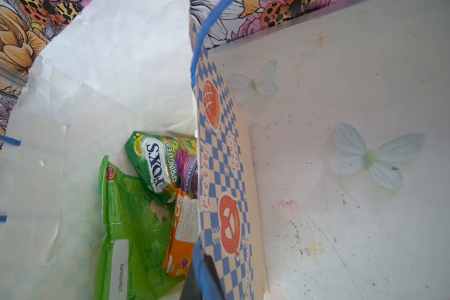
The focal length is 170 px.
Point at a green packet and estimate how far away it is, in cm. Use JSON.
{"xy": [152, 150], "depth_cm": 28.0}
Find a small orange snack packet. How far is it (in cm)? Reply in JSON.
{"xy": [184, 232], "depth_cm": 24.7}
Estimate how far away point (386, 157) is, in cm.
26.1
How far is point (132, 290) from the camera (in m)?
0.193
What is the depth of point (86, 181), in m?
0.221
